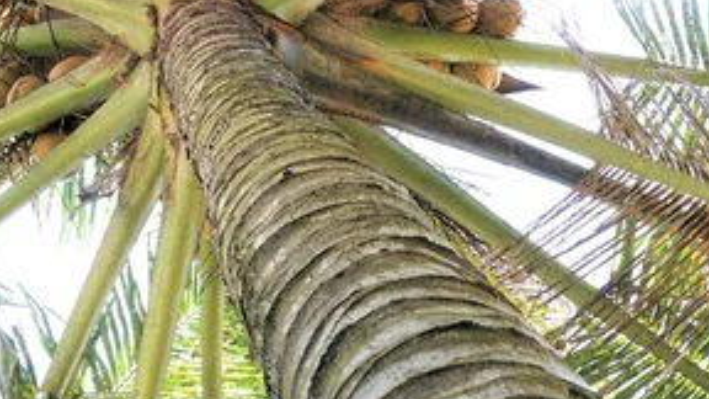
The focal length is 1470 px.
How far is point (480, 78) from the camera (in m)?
3.805
